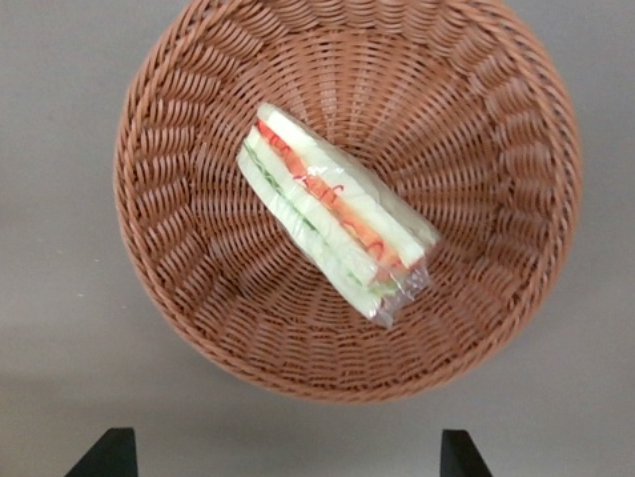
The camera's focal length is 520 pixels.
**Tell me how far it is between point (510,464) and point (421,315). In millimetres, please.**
~182 millimetres

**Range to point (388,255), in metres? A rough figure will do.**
Its depth is about 0.26 metres.

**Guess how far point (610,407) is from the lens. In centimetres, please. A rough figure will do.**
Close to 42 centimetres.

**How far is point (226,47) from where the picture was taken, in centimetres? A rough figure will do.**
32 centimetres, roughly.

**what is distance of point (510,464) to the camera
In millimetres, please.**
It's about 449 millimetres away.

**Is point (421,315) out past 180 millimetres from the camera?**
yep

